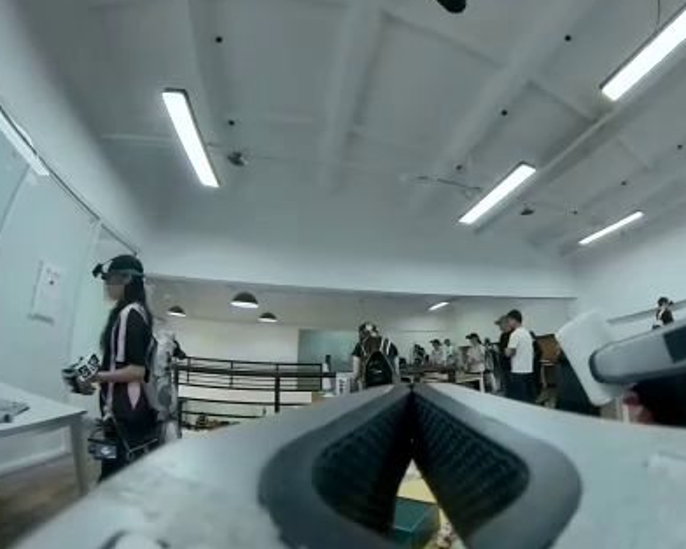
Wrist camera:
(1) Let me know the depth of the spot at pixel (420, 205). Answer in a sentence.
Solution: Measured from the camera, the spot at pixel (420, 205) is 396 cm away.
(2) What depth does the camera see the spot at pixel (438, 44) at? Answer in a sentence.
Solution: The spot at pixel (438, 44) is at a depth of 170 cm.
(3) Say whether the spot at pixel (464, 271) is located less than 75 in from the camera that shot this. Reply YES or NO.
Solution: NO
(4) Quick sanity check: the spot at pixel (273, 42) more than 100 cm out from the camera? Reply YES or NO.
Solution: YES
